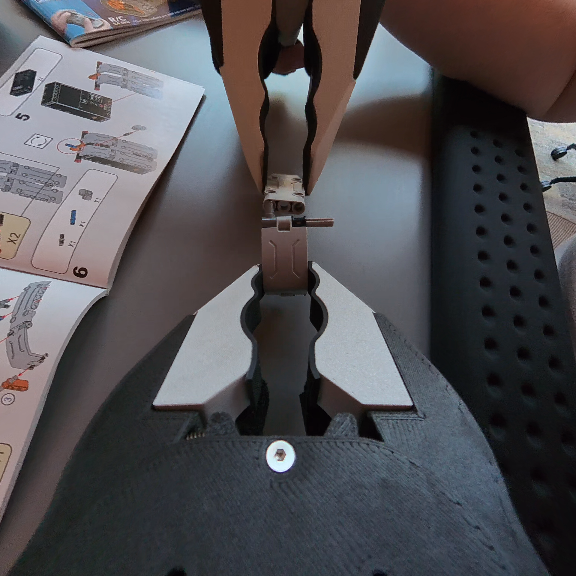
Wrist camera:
which is nearer, the grey panel at pixel 284,260 or the pale holed plate at pixel 283,184
Tell me briefly. It's the grey panel.
Please tell me the depth of the thin axle at pixel 314,222 as seen from the camera. Tell me briefly. I'd estimate 5.1 in.
What is the depth separation between the spot at 144,290 and the black dotted mat at pixel 498,249, the farther of the two? Tell me briefly. 1.4 in behind.
closer one? the open manual at pixel 87,149 / the spot at 127,356
Tell me briefly. The spot at 127,356 sits closer.
What's the spatial distance between the open manual at pixel 87,149 and the black dotted mat at pixel 498,249? Tell me briefly. I get 11.6 in.
Please identify which of the spot at 231,11 and the spot at 402,336 is nearest the camera. Tell me briefly. The spot at 402,336 is the nearer one.
